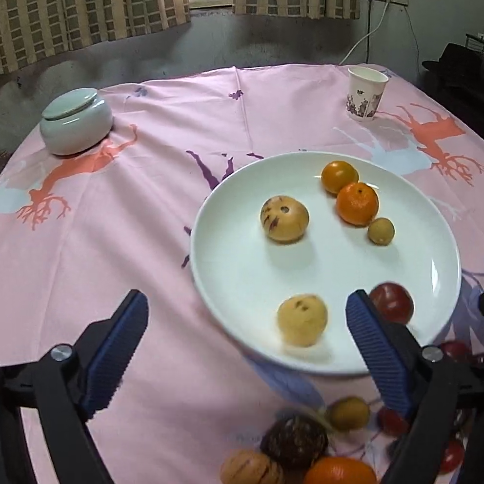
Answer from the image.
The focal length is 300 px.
Someone ordered these by distance from the lens, farthest first: the paper cup near 366,84, then the red fruit near 393,302. Is that correct or wrong?
[A] correct
[B] wrong
A
If a scanner read this picture from top to bottom, which of the speckled tan fruit near 285,218 or the red fruit near 393,302 would get scanned last?
[A] the red fruit
[B] the speckled tan fruit
A
Sweeping a vertical line from the image's left edge toward its right, would it reach the speckled tan fruit near 285,218 before the paper cup near 366,84?
[A] yes
[B] no
A
As the camera sees it, on which side, left or right, is the paper cup near 366,84 free to be touched without a sideways swipe also catching the speckled tan fruit near 285,218?
[A] left
[B] right
B
Does `assert z(the paper cup near 366,84) >= z(the speckled tan fruit near 285,218)` pass, with z the distance along the camera's optical axis?
[A] no
[B] yes
B
